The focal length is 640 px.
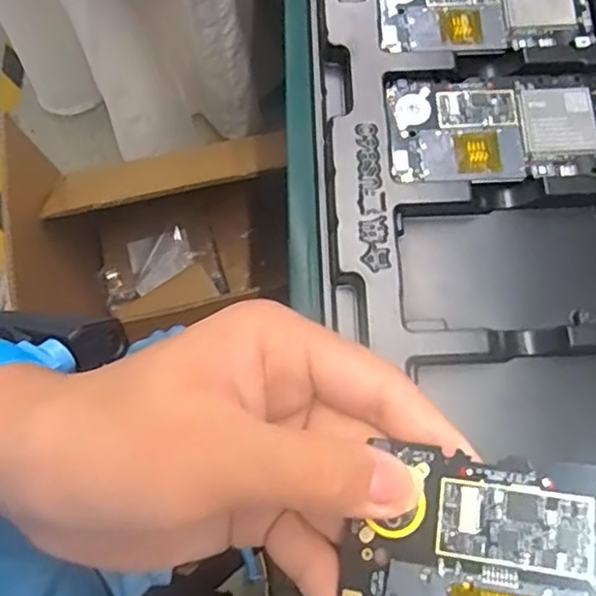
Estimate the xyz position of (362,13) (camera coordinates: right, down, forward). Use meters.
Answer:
(0.039, -0.171, 0.377)

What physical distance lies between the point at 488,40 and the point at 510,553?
30.1cm

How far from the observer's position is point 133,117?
3.025 feet

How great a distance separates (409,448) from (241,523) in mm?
65

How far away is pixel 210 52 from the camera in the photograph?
875 millimetres

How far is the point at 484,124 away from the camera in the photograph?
35.9 cm

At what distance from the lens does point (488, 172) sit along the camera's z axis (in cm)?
35.0

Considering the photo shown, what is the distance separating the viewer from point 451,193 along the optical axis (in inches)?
13.70

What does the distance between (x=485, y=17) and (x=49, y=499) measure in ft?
1.155

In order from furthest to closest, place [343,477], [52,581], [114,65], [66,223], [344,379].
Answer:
[114,65]
[66,223]
[52,581]
[344,379]
[343,477]

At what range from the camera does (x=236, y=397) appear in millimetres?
201

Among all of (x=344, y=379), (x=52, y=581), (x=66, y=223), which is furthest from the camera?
(x=66, y=223)

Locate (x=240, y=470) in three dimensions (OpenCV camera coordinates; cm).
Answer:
(-1.6, 4.8, 18.0)

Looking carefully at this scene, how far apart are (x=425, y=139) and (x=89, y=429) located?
0.246 m

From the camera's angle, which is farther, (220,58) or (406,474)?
(220,58)

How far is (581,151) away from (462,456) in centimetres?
22.8

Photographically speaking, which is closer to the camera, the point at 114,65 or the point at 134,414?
the point at 134,414

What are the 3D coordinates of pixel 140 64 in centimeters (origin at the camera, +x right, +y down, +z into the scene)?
(-21.3, -31.6, 86.4)

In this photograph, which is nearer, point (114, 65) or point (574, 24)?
point (574, 24)

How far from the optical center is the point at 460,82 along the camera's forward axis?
368 millimetres

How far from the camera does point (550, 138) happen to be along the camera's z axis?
1.162ft

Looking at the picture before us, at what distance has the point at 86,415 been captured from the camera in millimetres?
199

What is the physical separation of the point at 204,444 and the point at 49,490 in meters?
0.050
